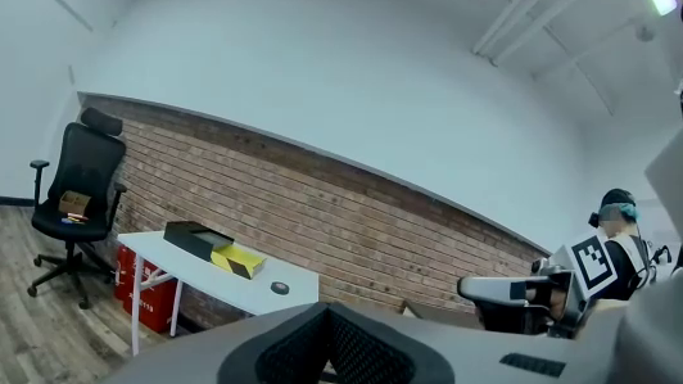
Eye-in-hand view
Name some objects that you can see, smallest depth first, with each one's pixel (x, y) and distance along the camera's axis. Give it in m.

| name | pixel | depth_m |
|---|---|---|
| black box | [200, 240] | 0.704 |
| yellow box | [231, 258] | 0.837 |

